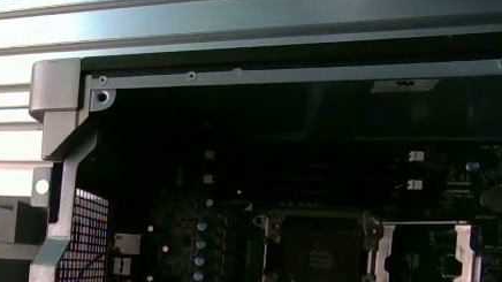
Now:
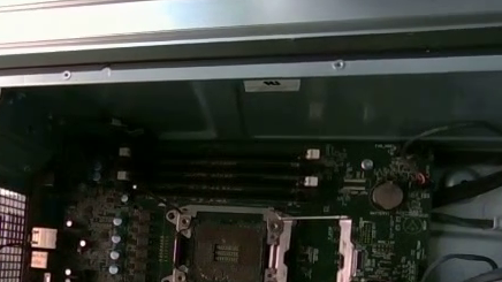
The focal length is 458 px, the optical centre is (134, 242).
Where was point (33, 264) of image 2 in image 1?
[115, 270]
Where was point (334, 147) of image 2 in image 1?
[435, 149]
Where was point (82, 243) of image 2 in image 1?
[164, 249]
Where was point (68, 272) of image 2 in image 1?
[150, 278]
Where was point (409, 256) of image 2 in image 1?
out of view
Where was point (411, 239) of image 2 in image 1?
out of view
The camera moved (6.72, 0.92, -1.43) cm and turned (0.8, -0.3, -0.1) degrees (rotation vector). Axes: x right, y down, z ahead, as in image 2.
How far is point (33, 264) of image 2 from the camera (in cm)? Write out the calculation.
Same point in image 1: (115, 270)
Lens distortion: small
Without the rotation = (115, 270) rotated by (-0.8, 0.3, 0.1) degrees = (117, 276)
Shift in x = 117 - 33 = 84 px
Pixels from centre = 117 - 134 = -17 px
Depth = (focal length × move right - pixels from centre × move ahead) / shift = (458 × 6.72 - (-17) × (-1.43)) / 84 = (3077.76 - 24.31) / 84 = 3053.45 / 84 = 36.4 cm
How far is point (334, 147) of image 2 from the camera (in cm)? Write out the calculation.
Same point in image 1: (435, 149)
Lens distortion: small
Without the rotation = (435, 149) rotated by (-0.8, 0.3, 0.1) degrees = (438, 156)
Shift in x = 438 - 334 = 104 px
Pixels from centre = 438 - 134 = 304 px
Depth = (focal length × move right - pixels from centre × move ahead) / shift = (458 × 6.72 - 304 × (-1.43)) / 104 = (3077.76 - (-434.72)) / 104 = 3512.48 / 104 = 33.8 cm
